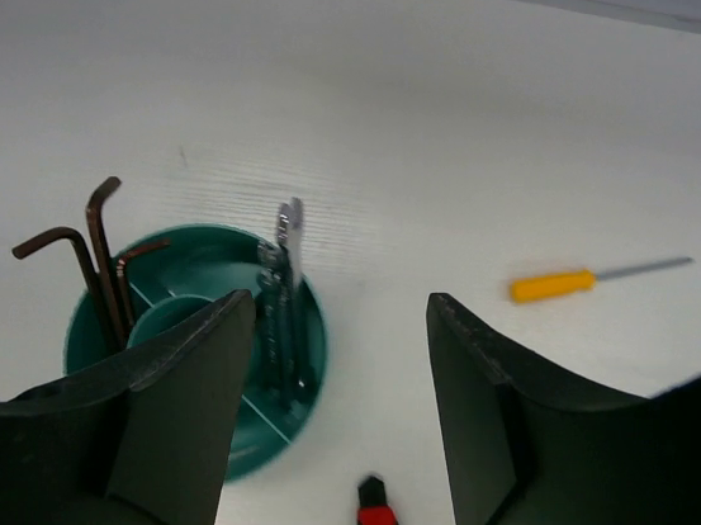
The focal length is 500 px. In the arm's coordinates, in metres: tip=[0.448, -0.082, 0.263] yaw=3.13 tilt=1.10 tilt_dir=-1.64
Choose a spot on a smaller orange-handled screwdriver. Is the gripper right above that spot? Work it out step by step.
Smaller orange-handled screwdriver: pixel (546, 287)
Spot straight below the gripper: (320, 326)
Gap right in the image ≈ 0.175 m
Gap up in the image ≈ 0.035 m
Image right, in the arm's axes = (cos(yaw), sin(yaw)) = (cos(3.13), sin(3.13)) = (-1.000, 0.012)
Image up, in the arm's axes = (-sin(yaw), cos(yaw)) = (-0.012, -1.000)
Move = gap right * image right + gap up * image up = 0.175 * (-1.000, 0.012) + 0.035 * (-0.012, -1.000) = (-0.175, -0.033) m
Goal = tip + move = (0.448, -0.082) + (-0.175, -0.033) = (0.273, -0.115) m
Distance to move = sqrt((-0.175)^2 + (-0.033)^2) = 0.178 m
Lined up (within 0.02 m)? 0.178 >= 0.02, so no
